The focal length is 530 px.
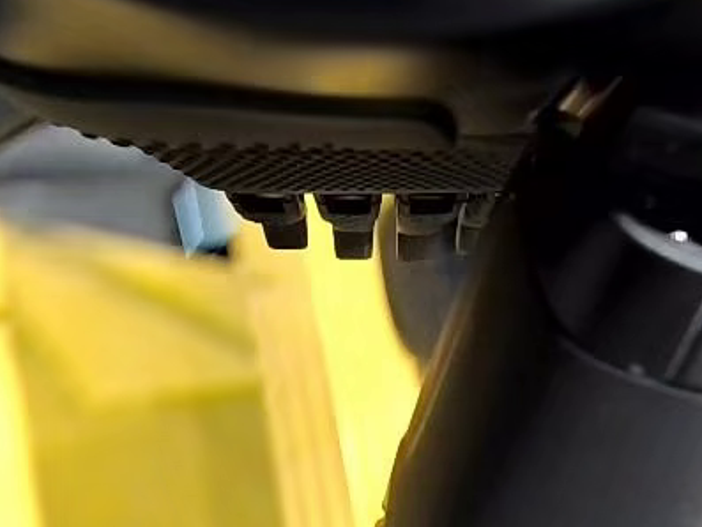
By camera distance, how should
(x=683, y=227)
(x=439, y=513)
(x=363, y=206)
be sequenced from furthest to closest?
(x=363, y=206) > (x=439, y=513) > (x=683, y=227)

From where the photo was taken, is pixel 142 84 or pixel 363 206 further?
pixel 363 206

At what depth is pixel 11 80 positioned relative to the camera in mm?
63

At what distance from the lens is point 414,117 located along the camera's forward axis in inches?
2.34

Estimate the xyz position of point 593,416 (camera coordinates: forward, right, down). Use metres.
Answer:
(0.056, 0.027, 0.017)

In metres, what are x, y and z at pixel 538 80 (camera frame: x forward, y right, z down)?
(0.052, 0.019, -0.018)

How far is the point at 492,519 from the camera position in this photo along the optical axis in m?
0.068

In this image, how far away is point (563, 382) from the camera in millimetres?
56

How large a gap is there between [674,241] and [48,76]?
0.068 metres

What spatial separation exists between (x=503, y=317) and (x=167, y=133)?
46 millimetres

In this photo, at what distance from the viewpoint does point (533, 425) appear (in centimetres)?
6.0

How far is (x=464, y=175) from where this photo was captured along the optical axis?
0.256 ft

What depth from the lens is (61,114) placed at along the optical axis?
65mm

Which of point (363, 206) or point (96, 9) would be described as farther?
point (363, 206)

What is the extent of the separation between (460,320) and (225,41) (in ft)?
0.136

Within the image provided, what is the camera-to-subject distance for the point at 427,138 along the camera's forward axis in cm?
6.3

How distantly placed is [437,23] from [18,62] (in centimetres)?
4.5

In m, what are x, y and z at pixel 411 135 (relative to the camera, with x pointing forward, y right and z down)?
(0.064, 0.007, -0.015)

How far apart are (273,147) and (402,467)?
5.2 centimetres

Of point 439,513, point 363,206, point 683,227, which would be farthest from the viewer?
point 363,206

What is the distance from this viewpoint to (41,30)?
2.24 inches

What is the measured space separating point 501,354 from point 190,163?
52 millimetres
